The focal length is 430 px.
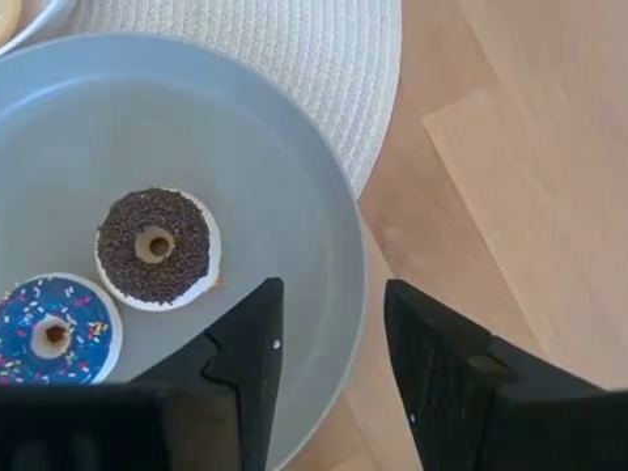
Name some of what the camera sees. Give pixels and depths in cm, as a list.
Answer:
- chocolate mini donut (155, 246): 16.9 cm

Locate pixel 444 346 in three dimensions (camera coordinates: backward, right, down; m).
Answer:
(-0.073, 0.022, 0.019)

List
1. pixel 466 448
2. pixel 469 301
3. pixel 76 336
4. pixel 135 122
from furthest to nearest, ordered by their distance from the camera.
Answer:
pixel 469 301 > pixel 135 122 > pixel 76 336 > pixel 466 448

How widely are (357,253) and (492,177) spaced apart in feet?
0.279

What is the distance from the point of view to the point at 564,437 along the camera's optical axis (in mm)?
47

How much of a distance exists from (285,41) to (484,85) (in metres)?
0.105

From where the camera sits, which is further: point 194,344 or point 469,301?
point 469,301

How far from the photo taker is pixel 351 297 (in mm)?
189

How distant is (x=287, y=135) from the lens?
19.6cm

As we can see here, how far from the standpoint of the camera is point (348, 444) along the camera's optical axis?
187 mm

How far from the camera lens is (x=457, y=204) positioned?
0.706 feet

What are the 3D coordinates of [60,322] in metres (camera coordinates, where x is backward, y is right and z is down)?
(-0.163, -0.100, 0.034)

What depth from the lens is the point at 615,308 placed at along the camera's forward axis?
0.730ft

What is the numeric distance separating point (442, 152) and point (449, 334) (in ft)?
0.517

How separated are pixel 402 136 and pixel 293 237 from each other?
0.076m

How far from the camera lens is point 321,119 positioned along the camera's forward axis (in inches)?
7.97

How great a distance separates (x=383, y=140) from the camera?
0.210m

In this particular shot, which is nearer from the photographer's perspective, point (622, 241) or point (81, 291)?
point (81, 291)
